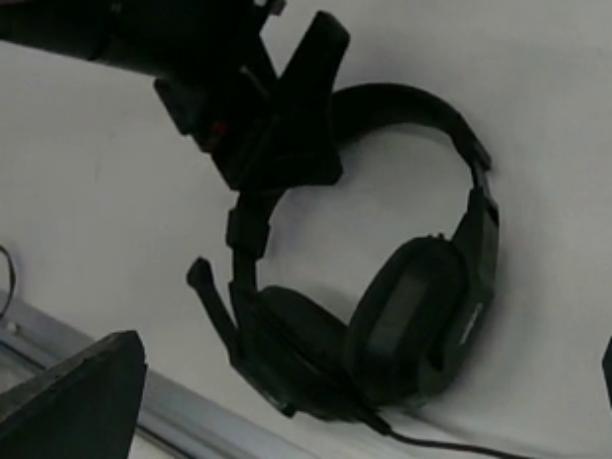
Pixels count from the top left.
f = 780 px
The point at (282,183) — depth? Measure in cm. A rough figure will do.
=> approximately 43 centimeters
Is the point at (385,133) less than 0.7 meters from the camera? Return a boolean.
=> true
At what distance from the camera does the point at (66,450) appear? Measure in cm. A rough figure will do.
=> approximately 12 centimeters
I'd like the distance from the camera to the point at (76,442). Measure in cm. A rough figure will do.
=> approximately 12 centimeters
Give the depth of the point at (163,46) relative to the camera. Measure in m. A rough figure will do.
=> approximately 0.37 meters
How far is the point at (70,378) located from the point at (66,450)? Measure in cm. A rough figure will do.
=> approximately 1 centimeter
